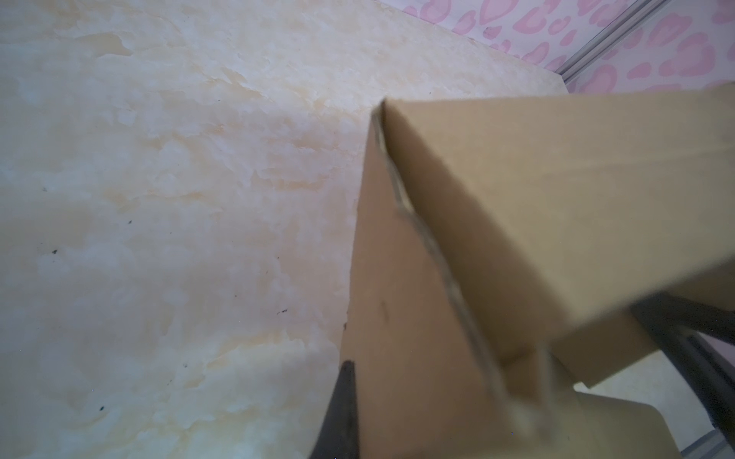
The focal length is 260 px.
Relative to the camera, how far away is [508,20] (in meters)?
0.537

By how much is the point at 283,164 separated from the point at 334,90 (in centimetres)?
13.3

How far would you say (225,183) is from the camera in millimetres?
252

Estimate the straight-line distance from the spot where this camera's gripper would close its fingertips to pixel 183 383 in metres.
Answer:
0.174

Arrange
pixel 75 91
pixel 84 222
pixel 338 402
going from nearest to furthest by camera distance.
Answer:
1. pixel 338 402
2. pixel 84 222
3. pixel 75 91

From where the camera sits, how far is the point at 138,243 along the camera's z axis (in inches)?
8.29

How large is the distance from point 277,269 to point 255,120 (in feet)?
0.524

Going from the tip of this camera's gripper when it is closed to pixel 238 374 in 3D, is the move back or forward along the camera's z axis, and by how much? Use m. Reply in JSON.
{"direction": "forward", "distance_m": 0.112}

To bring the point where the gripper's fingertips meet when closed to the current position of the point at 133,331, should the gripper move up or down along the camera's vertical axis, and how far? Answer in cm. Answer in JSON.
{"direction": "down", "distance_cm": 2.2}

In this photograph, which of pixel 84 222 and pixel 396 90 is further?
pixel 396 90

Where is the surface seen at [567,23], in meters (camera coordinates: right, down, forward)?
(0.456, -0.420, 0.560)

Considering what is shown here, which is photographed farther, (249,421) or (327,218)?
(327,218)

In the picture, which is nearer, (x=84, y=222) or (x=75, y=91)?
(x=84, y=222)

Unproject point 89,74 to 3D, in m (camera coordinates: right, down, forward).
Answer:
(-0.250, -0.135, 0.238)

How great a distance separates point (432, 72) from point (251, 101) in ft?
1.029

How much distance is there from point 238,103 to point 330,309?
233 millimetres

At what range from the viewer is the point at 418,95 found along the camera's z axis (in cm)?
40.9

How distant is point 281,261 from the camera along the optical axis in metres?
0.248

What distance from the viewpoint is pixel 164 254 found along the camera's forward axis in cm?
21.5

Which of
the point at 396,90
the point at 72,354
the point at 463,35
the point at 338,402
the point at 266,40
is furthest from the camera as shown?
the point at 463,35

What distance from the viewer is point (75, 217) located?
0.660 ft

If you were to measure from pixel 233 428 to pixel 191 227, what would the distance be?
15.7 centimetres

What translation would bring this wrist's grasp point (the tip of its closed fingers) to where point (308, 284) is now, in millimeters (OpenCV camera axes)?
(-49, 0, 155)

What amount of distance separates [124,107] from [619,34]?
2.984ft

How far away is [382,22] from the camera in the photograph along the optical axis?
43.6 cm

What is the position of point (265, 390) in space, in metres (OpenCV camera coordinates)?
(-0.077, 0.124, 0.210)

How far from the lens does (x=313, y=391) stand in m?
0.223
